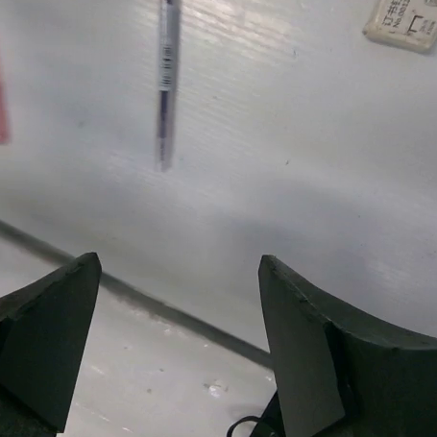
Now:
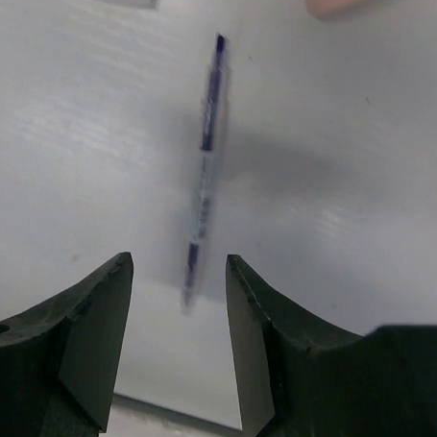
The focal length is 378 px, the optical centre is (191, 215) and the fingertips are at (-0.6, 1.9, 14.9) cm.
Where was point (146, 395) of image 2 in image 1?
[131, 279]
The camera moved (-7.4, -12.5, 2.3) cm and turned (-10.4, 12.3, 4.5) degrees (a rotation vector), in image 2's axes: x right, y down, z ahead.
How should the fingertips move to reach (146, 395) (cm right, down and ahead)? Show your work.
In image 1: (131, 279)
Lens distortion: small
Without the rotation = (131, 279) rotated by (10.4, -12.3, -4.5) degrees = (48, 219)
Parallax in y = 219 - 395 = -176 px
Pixels from centre = 219 - 215 = 4 px
Depth = (focal length × move down - pixels from centre × move ahead) / parallax = (378 × (-12.5) - 4 × 2.3) / (-176) = (-4725 - 9.2) / (-176) = -4734.2 / (-176) = 26.9 cm
Right of the camera = (x - centre x) × depth / focal length = (146 - 191) × 26.9 / 378 = -3.2 cm
Down from the camera = (y - centre y) × depth / focal length = (395 - 215) × 26.9 / 378 = 12.8 cm
Offset = (right, down, depth) - fingertips = (-3.2, 12.8, 26.9) - (-0.6, 1.9, 14.9) = (-2.6, 10.9, 12.0) cm
Between the fingers? no
